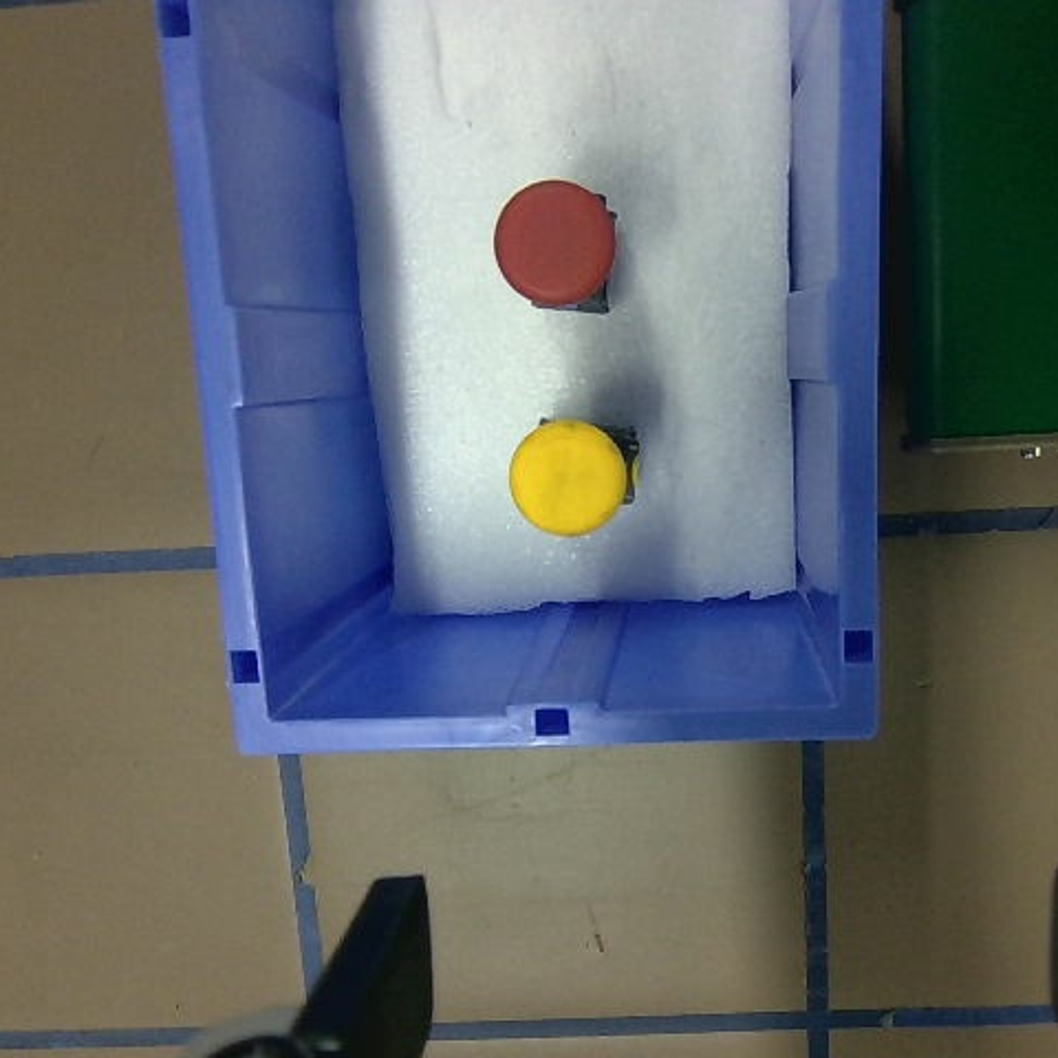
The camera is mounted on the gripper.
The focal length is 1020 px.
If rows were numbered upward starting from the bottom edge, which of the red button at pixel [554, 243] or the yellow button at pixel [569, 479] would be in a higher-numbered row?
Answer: The red button.
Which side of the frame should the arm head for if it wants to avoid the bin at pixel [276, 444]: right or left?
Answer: Right.
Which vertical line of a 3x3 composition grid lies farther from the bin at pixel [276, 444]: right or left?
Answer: Right.
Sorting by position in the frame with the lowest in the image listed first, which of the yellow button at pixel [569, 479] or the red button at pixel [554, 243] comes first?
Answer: The yellow button.
